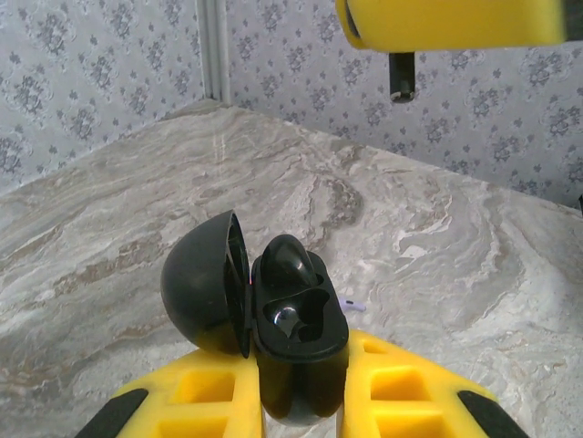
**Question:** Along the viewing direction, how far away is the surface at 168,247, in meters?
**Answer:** 0.414 metres.

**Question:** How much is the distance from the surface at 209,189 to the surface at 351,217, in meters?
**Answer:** 0.202 metres.

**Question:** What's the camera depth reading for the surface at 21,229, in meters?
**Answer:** 0.420 metres.

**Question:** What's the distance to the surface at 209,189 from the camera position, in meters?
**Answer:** 0.508 metres.

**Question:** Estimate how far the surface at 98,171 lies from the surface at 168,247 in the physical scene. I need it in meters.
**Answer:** 0.207 metres.

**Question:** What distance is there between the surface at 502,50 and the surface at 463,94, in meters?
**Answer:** 0.081 metres.

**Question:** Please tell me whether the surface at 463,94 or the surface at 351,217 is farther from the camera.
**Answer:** The surface at 463,94.

